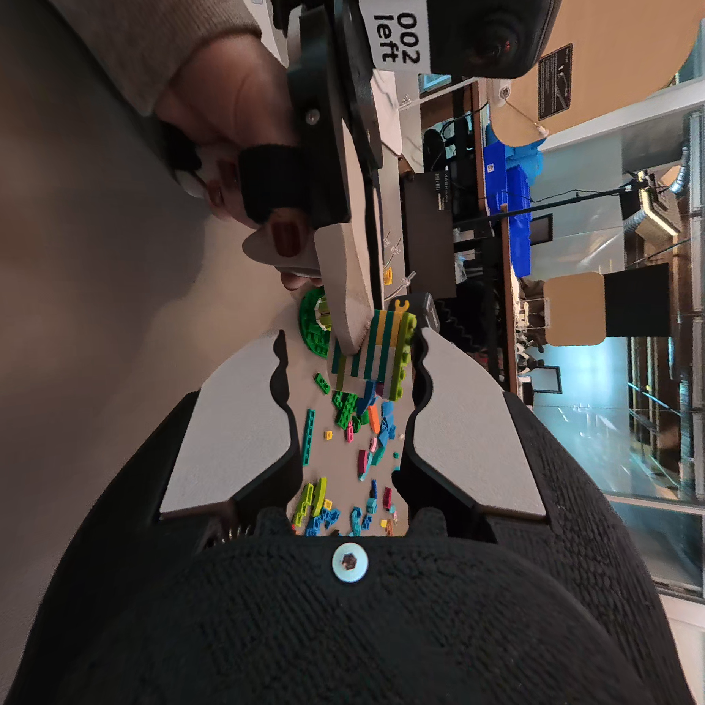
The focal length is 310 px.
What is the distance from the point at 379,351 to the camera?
0.138 metres

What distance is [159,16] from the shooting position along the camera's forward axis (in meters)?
0.111

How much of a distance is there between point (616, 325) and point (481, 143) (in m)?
1.099

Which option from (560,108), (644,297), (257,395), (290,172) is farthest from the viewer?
(644,297)

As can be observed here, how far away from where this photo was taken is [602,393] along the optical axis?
3238mm

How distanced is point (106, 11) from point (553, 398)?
13.560 ft

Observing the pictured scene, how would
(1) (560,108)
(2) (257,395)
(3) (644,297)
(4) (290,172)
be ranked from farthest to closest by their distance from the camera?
(3) (644,297) → (1) (560,108) → (4) (290,172) → (2) (257,395)

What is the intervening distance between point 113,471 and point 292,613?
143 mm

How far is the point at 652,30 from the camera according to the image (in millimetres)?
366

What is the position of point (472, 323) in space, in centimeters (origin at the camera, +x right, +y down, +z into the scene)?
(67.7, -16.7, 171.8)

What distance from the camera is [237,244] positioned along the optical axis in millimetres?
212

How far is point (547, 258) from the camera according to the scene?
3349mm

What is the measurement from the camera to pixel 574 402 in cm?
336.2

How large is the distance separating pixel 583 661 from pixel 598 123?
14.370 ft

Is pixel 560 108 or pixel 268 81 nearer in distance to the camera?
pixel 268 81

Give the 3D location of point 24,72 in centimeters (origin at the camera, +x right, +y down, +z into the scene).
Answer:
(-13.0, -11.1, 12.1)

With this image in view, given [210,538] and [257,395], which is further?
[257,395]

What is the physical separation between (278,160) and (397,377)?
0.098 m

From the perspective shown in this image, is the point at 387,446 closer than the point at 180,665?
No

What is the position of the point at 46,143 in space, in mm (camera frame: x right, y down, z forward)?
(-126, -87, 126)

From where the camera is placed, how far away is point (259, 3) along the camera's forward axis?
239 mm

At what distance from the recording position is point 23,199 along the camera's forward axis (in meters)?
0.120

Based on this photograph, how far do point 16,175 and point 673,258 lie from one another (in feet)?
14.588
